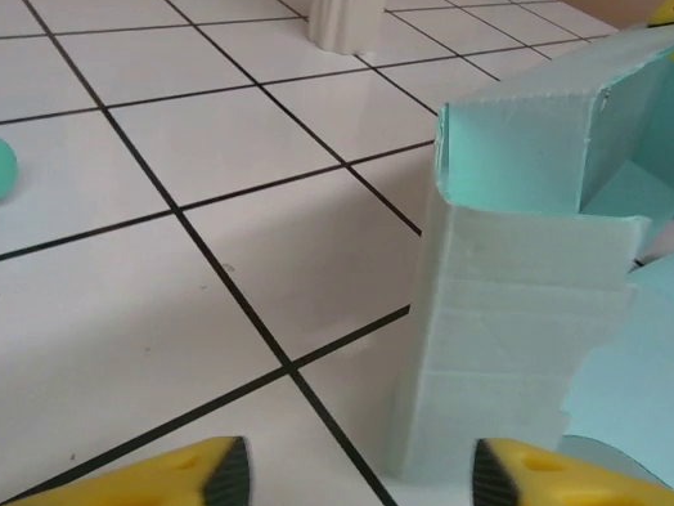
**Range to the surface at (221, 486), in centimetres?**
7.9 cm

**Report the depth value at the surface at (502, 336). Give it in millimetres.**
118 mm

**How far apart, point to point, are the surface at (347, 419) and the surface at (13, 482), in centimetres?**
10.2 cm

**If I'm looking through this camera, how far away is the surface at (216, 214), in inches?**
9.6 in

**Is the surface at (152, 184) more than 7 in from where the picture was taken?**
Yes

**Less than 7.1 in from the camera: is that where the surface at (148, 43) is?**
No

